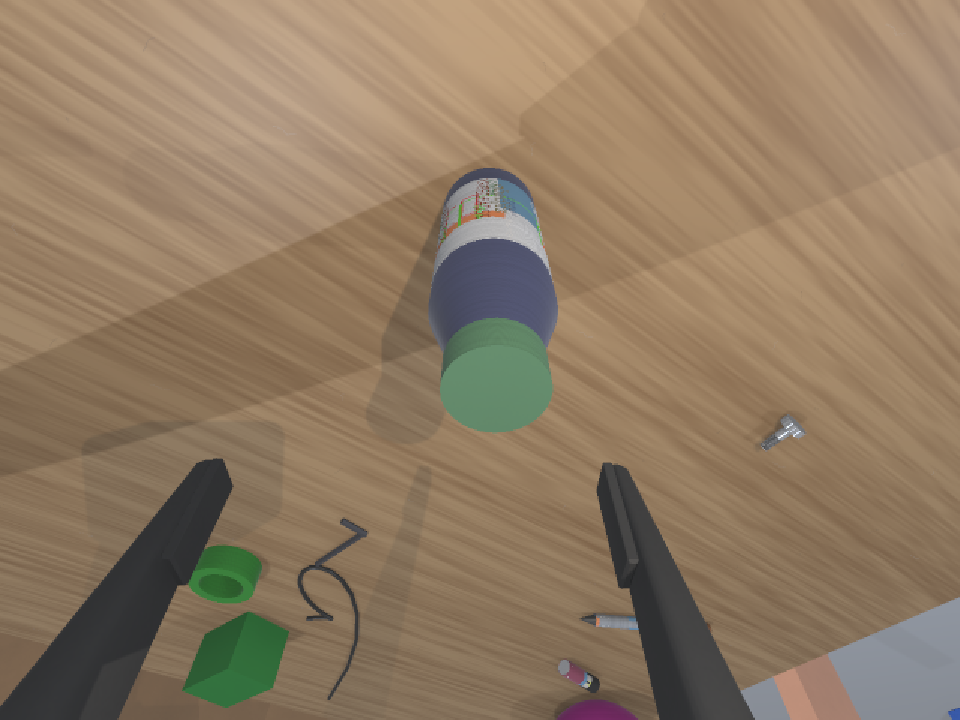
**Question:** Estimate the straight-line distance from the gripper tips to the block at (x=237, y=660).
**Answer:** 425 mm

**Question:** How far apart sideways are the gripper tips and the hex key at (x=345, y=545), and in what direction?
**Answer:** 85 mm left

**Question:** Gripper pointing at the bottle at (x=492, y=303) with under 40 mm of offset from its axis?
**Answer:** yes

